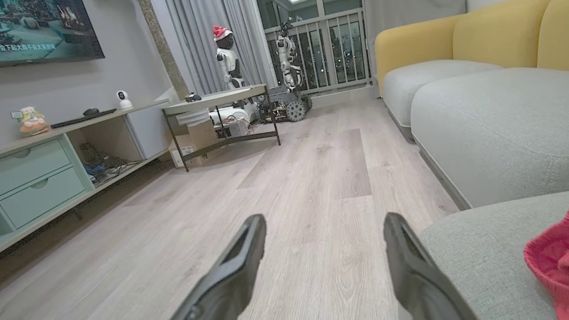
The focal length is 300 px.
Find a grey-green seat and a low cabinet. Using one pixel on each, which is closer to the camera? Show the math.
Grey-green seat: at (497, 283), depth ≈ 27.3 cm
Low cabinet: at (28, 169), depth ≈ 135.9 cm
Comparison: 27.3 < 135.9
Closer: grey-green seat
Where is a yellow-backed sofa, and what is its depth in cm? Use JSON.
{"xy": [539, 37], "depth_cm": 142.7}
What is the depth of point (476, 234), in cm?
34.7
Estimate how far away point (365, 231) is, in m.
1.027
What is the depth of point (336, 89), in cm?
401.0
